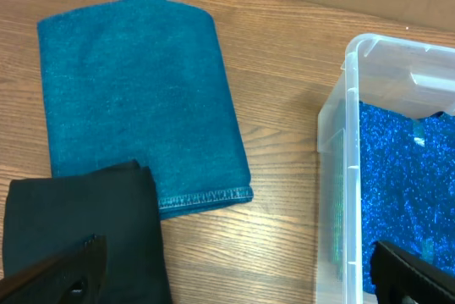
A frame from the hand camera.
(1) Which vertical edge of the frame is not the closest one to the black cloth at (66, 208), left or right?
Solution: right
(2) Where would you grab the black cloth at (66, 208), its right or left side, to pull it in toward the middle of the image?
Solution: right
